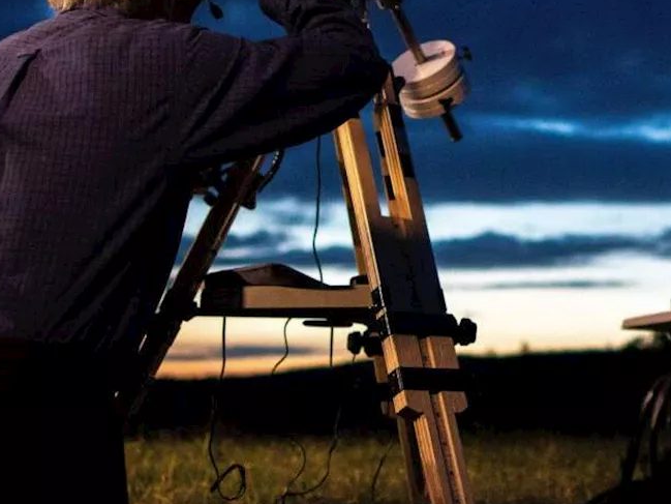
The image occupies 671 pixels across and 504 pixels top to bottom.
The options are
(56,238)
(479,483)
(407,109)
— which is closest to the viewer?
(56,238)

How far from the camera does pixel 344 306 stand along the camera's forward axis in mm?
2832

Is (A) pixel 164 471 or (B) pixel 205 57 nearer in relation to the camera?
(B) pixel 205 57

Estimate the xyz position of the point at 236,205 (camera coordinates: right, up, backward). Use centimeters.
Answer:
(-23, 11, -309)

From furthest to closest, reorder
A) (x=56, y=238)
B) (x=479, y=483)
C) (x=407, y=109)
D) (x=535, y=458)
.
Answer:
(x=535, y=458)
(x=479, y=483)
(x=407, y=109)
(x=56, y=238)

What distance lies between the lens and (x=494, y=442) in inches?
357

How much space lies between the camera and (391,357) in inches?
107

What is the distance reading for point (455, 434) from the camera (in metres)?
2.71

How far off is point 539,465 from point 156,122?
18.9 ft

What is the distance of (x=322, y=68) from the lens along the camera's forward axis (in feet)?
7.27

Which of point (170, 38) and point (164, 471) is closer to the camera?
point (170, 38)

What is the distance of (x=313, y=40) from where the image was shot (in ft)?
7.33

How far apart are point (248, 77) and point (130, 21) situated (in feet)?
0.72

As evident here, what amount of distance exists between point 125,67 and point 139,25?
83 mm

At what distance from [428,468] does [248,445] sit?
600 cm

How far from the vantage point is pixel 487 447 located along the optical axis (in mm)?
8645

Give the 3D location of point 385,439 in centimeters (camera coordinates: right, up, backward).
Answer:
(35, -132, -932)

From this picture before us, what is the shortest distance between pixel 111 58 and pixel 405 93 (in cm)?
156

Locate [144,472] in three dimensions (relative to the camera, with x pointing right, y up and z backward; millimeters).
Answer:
(-922, -1065, -6472)

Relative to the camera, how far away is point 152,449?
7.67m

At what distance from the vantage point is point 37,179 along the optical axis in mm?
2104

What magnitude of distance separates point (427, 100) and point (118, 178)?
1593mm
